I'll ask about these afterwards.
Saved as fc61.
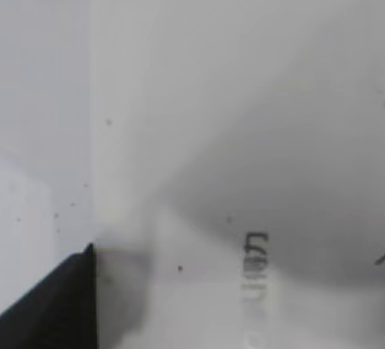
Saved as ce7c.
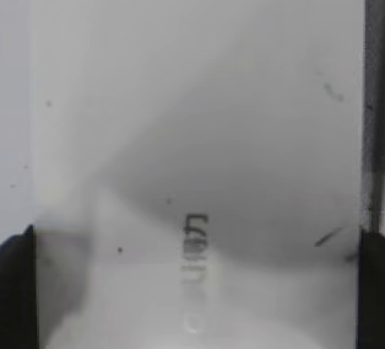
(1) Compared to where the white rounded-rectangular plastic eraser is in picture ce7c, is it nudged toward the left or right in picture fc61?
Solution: right
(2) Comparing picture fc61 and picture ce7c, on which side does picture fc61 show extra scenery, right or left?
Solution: left
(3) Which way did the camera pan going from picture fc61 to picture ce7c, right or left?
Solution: right
